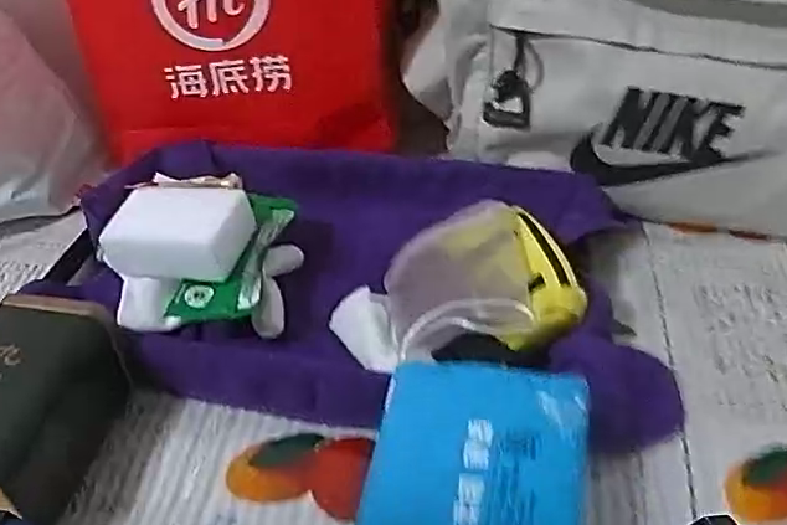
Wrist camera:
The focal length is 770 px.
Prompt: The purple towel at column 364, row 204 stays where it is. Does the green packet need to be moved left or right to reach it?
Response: right

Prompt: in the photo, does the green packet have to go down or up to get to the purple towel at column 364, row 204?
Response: up

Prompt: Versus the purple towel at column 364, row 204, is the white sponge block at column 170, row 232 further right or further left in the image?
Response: left

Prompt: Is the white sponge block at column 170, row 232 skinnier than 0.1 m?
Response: yep

